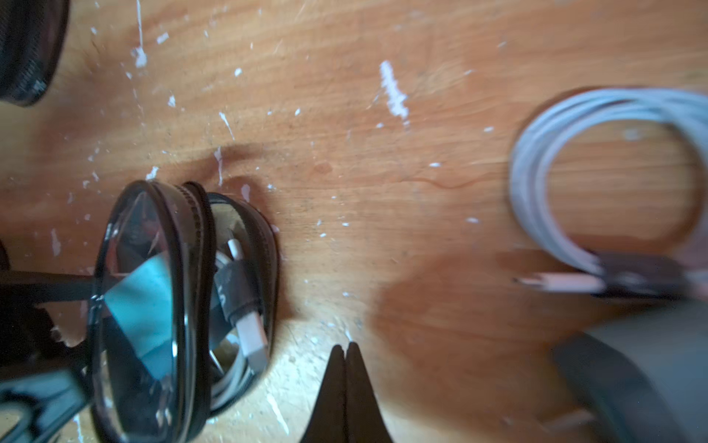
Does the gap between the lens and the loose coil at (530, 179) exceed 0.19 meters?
no
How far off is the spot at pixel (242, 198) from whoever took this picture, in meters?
0.138 meters
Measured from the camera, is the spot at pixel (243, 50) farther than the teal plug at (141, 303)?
yes
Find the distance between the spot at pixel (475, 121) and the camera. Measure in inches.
4.2 inches
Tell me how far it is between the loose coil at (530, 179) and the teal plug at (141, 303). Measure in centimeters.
16.4 centimeters
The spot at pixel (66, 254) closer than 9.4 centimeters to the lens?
no
